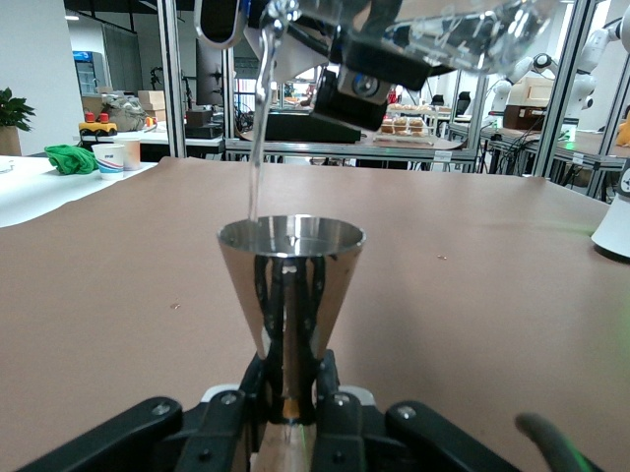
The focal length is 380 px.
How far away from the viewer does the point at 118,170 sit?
997 mm

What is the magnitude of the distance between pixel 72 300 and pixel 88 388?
15.5cm

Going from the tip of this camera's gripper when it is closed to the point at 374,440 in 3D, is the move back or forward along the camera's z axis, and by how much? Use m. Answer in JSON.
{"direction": "back", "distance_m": 0.057}

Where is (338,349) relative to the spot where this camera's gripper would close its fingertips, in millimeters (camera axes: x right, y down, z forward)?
(29, 39, 187)

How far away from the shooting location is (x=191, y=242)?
58.2 cm

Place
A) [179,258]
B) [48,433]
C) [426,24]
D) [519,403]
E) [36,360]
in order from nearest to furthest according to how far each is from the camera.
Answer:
[426,24] < [48,433] < [519,403] < [36,360] < [179,258]

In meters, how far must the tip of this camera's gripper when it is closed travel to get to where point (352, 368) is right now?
0.175

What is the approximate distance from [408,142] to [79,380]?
6.289 ft

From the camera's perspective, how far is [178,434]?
0.356 ft

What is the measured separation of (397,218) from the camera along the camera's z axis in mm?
738

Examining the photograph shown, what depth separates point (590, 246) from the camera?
0.639m

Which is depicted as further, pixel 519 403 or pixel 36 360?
pixel 36 360

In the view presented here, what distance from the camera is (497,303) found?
1.460 ft

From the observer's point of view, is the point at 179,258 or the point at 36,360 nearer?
the point at 36,360

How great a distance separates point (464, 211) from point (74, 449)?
2.646 feet

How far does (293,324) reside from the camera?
0.396 ft

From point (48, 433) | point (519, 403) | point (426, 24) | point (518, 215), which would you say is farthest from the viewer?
point (518, 215)

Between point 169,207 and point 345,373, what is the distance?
0.551 meters

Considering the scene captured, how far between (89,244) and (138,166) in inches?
24.76

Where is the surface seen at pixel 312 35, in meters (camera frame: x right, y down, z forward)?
(-0.004, -0.134, 0.248)

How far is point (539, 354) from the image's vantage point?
1.172ft

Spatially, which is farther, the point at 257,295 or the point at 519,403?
the point at 519,403

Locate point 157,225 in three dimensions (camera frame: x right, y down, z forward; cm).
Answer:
(-27.1, -2.4, 64.1)

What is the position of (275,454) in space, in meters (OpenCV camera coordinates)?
(-0.016, 0.078, 0.138)

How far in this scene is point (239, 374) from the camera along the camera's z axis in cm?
31.4

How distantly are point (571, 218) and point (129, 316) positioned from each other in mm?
831

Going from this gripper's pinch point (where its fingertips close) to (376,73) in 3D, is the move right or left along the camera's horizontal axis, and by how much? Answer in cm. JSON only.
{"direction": "right", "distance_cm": 4.3}
